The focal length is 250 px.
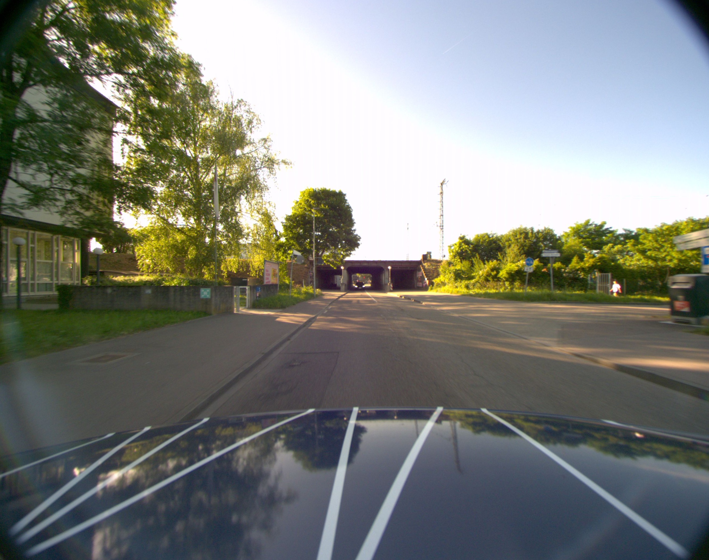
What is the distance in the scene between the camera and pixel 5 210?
20.4 ft

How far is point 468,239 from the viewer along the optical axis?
1626 inches

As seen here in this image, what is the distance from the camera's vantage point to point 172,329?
7969mm

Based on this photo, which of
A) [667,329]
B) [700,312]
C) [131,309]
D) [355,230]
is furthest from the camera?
[355,230]

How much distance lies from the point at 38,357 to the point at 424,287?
139 ft

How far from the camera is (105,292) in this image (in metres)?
10.2

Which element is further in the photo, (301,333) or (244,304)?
(244,304)

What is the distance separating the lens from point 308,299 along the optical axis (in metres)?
20.4

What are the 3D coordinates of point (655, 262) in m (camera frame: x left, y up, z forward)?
(-25.07, 1.73, 20.84)

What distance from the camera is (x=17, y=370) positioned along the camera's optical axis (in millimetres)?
4384

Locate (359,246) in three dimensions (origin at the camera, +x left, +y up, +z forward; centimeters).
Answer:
(-36, 427, 2966)

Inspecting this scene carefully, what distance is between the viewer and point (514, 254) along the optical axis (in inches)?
1196

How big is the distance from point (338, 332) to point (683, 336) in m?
9.77

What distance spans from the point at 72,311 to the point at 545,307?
22.7 m

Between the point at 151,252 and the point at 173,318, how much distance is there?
42.5 ft

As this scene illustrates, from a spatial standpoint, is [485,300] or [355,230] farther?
[355,230]

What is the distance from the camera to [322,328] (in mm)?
9010

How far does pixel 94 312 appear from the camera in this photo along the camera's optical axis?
10.2 metres

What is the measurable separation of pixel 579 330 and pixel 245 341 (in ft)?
34.4

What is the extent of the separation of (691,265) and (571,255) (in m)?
19.1

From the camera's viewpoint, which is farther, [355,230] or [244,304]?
[355,230]

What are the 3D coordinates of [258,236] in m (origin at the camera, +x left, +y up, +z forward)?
(9.75, 4.65, 24.78)

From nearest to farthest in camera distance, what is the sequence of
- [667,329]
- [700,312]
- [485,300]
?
1. [700,312]
2. [667,329]
3. [485,300]
